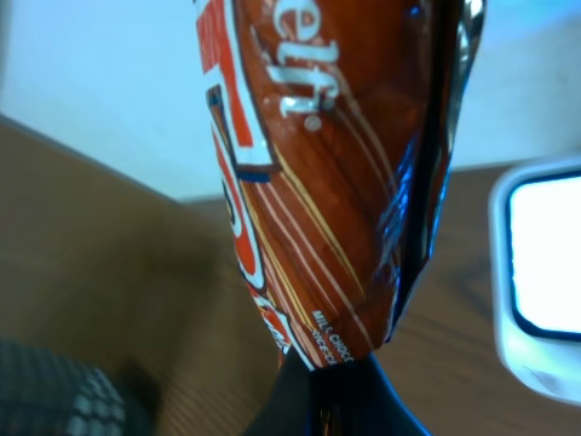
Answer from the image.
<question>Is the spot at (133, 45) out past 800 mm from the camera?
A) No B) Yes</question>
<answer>A) No</answer>
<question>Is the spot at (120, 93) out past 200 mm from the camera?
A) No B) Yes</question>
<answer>B) Yes</answer>
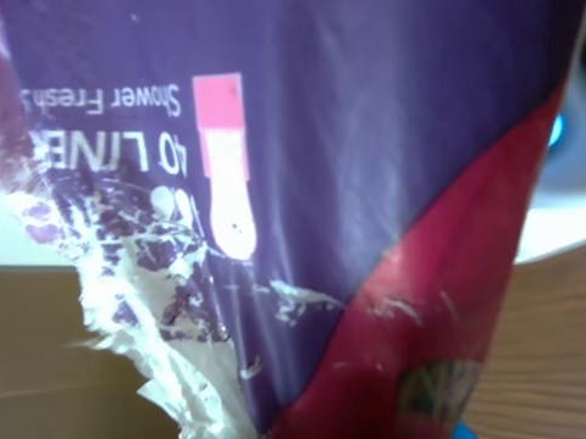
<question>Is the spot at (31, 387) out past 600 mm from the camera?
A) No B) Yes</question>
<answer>B) Yes</answer>
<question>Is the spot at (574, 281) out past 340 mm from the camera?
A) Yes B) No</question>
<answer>B) No</answer>
